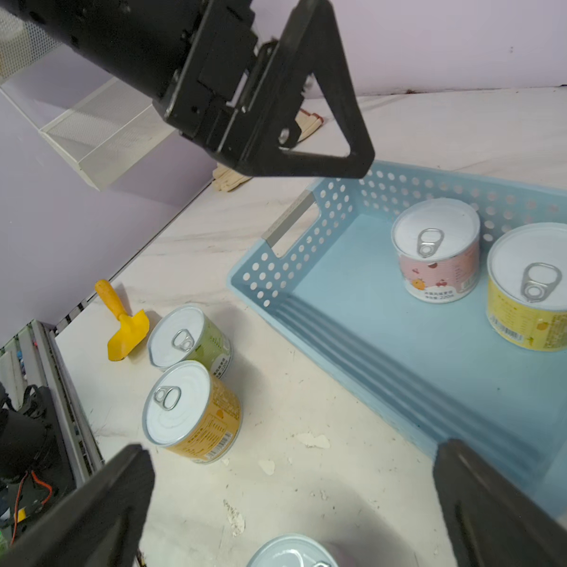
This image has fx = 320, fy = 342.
1. How far ahead of the fingertips, along the gripper's axis, is the light blue basket near x=423, y=359? Answer in cm. Use a full sentence.
The remaining forward travel before the fingers are even with the light blue basket near x=423, y=359 is 16.8 cm.
2. How far ahead of your fingertips is the pink can near x=438, y=227, counting only the way the gripper faces? Answer in cm. Use a full sentence.
Moving straight along its axis, the tool tip reaches the level of the pink can near x=438, y=227 after 22.3 cm.
3. Along the tool's pointing axis, how far past the tip is the yellow can near x=552, y=264? Answer in cm. Use a full sentence.
Along the gripper's pointing direction, the yellow can near x=552, y=264 lies ahead of the fingertips by 15.2 cm.
4. How far across, left or right, is the yellow can near x=552, y=264 from the jaws? Answer in cm. Use a full sentence.
I need to move sideways to line up with the yellow can near x=552, y=264, and the move is 19.1 cm to the right.
5. Sideways adjustment for the light blue basket near x=423, y=359? Answer in cm. Use a full sentence.
The left/right gap between the gripper fingers and the light blue basket near x=423, y=359 measures 12.0 cm to the right.
